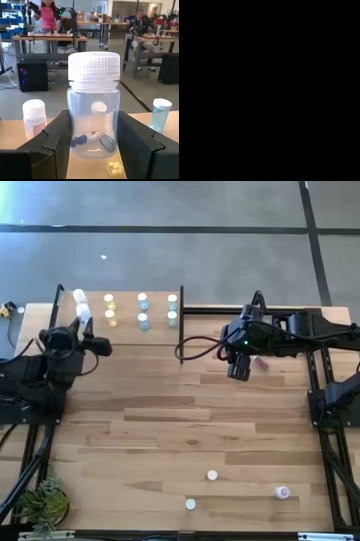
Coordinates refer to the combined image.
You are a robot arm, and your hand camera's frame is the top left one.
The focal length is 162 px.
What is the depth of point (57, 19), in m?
3.222
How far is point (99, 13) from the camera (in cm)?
514.4
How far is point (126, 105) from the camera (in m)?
2.390
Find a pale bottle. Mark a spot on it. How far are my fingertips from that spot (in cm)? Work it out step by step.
Where the fingertips would meet: at (96, 119), depth ≈ 11.0 cm
Pale bottle: at (34, 114), depth ≈ 22.9 cm
Ahead = object depth − fingertip depth = 22.9 − 11.0 = 11.9 cm
Right of the fingertips ≈ -7.6 cm
Down from the fingertips ≈ 1.5 cm
Straight-line distance = √(ahead² + right² + down²) = √(11.9² + (-7.6)² + 1.5²) = 14.2 cm
